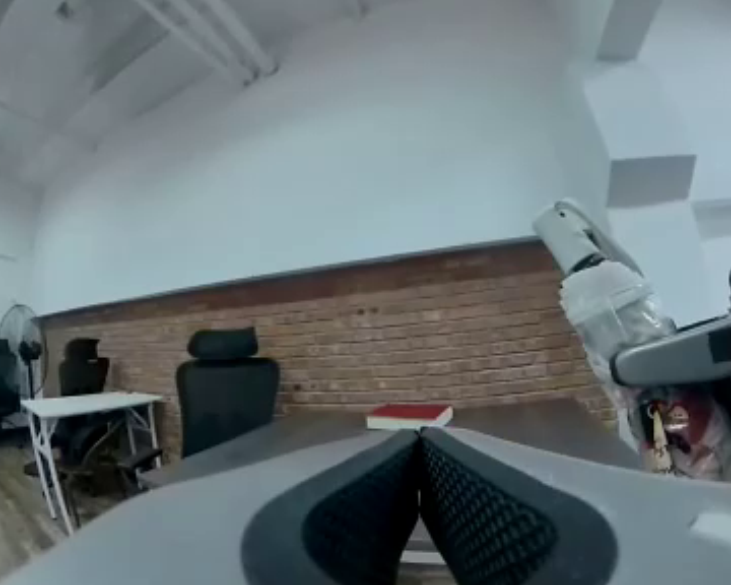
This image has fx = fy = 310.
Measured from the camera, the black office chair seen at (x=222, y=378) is 1.50m away.
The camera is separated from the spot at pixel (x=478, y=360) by 1.32m.
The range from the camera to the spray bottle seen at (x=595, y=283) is 0.20m.
